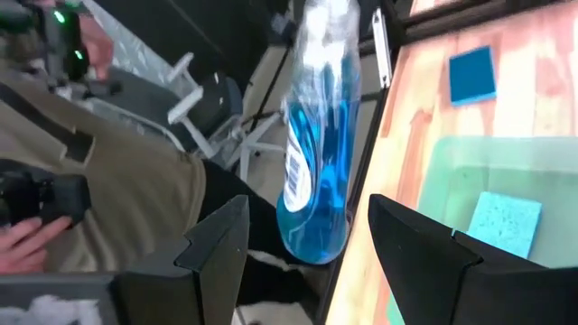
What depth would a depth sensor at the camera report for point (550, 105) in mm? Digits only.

399

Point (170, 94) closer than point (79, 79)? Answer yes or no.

No.

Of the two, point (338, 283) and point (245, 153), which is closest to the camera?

point (338, 283)

